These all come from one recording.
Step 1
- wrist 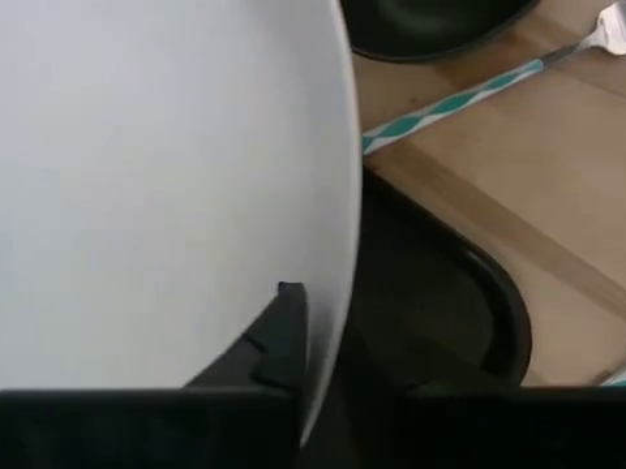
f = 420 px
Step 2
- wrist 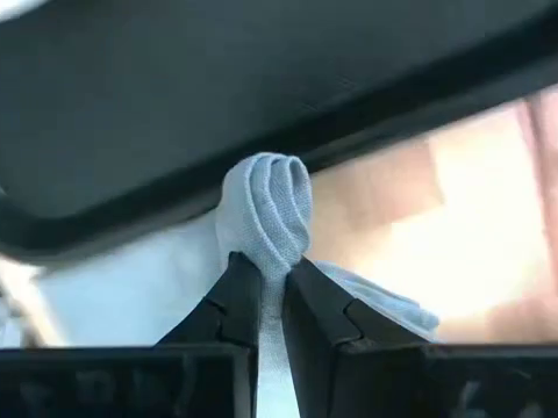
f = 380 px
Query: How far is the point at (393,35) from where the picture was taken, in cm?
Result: 14.4 centimeters
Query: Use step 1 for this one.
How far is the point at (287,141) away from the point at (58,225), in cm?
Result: 10.6 centimeters
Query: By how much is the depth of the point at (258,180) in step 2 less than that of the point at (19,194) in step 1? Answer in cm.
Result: 5.8 centimeters
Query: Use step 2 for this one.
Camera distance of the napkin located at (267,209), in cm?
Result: 10.6 centimeters
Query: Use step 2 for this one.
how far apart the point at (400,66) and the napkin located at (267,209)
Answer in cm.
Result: 8.3 centimeters
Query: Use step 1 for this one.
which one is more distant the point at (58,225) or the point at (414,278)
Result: the point at (414,278)
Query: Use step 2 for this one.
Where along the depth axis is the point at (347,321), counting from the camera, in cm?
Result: 6.8 centimeters
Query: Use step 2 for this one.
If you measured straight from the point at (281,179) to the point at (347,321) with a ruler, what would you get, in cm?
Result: 5.6 centimeters
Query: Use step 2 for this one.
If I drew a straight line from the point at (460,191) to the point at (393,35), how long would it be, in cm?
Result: 6.9 centimeters
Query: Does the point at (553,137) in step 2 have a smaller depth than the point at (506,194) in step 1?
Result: yes
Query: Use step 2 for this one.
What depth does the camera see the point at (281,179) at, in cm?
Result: 11.5 centimeters
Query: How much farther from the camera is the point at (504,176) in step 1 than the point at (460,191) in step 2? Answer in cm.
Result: 10.7 centimeters
